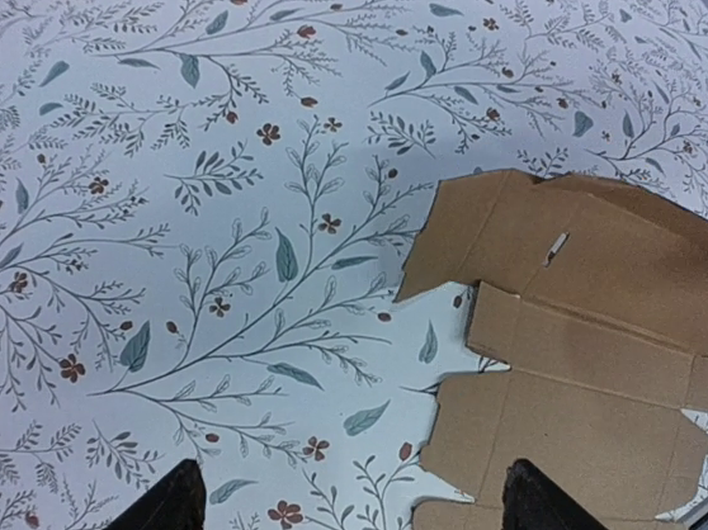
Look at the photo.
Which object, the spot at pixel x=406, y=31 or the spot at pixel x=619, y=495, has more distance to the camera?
spot at pixel x=406, y=31
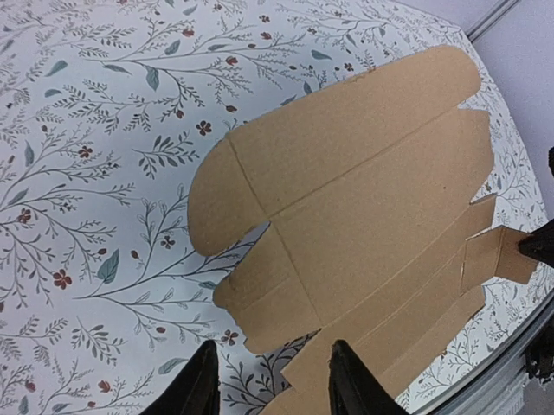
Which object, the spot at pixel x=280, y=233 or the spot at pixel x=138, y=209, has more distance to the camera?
spot at pixel x=138, y=209
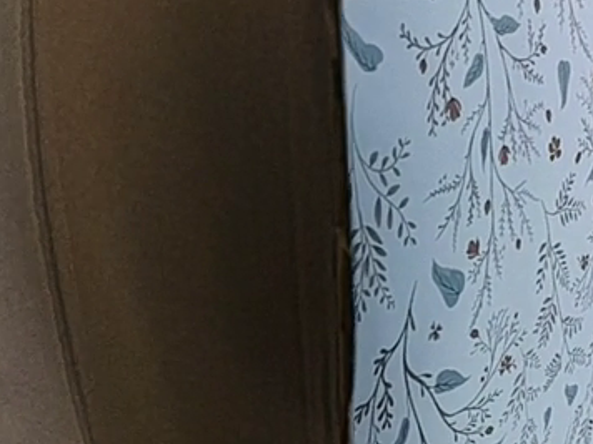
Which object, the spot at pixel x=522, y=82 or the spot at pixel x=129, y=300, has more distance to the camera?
spot at pixel x=522, y=82
